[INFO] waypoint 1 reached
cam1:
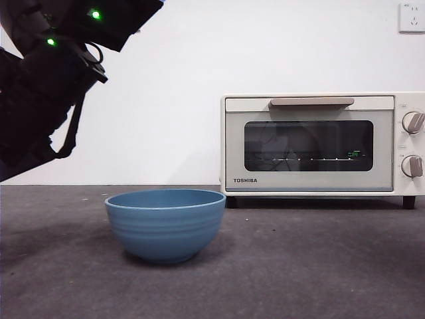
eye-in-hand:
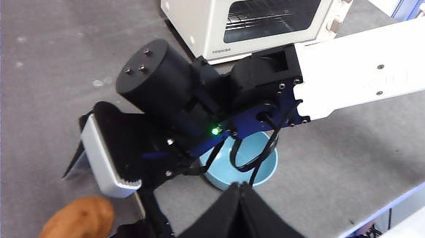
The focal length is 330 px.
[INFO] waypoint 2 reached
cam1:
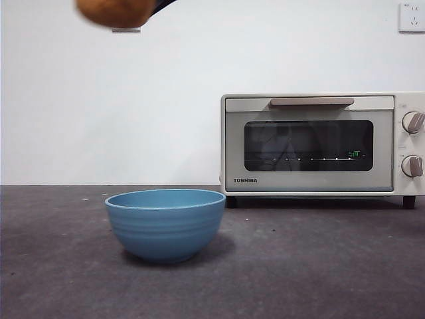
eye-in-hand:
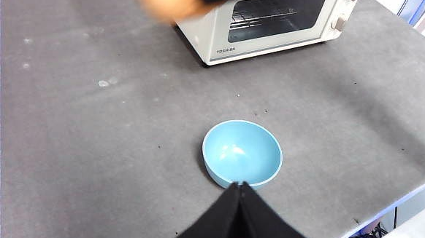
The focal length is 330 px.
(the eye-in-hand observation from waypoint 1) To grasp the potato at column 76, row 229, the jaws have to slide left.
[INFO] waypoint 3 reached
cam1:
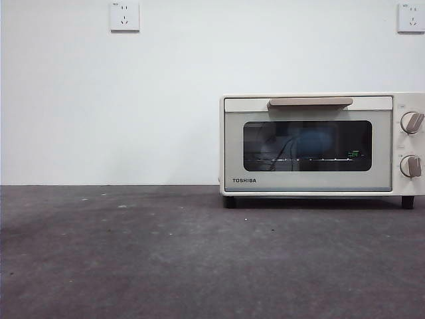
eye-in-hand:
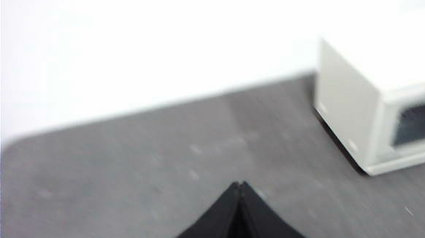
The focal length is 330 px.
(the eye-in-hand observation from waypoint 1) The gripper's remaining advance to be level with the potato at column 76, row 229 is twenty centimetres.
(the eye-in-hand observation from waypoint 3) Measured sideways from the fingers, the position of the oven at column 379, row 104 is twenty-one centimetres right.
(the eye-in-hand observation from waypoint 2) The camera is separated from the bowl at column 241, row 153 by fifty-four centimetres.
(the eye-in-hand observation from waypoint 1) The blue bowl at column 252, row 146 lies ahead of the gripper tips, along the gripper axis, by thirty-eight centimetres.
